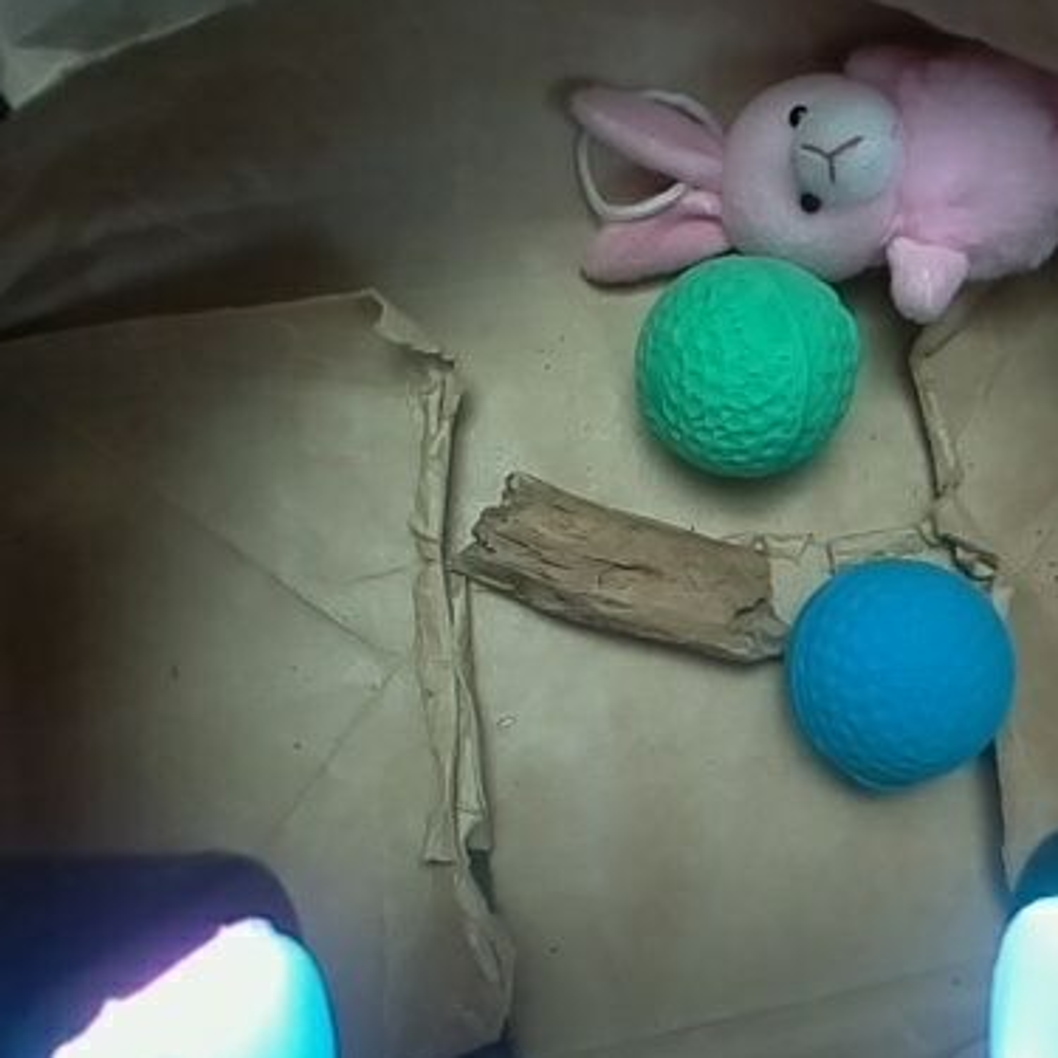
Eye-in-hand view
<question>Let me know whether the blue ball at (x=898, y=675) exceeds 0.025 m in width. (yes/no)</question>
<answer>Yes</answer>
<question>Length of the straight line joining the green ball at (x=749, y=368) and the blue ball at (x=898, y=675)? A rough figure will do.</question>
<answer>That's roughly 0.06 m.</answer>
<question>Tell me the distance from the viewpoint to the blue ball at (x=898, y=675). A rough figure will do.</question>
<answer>The depth is 0.16 m.</answer>
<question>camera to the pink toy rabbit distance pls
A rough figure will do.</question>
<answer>0.15 m.</answer>
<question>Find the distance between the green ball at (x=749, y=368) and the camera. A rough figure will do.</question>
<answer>Looks like 0.15 m.</answer>
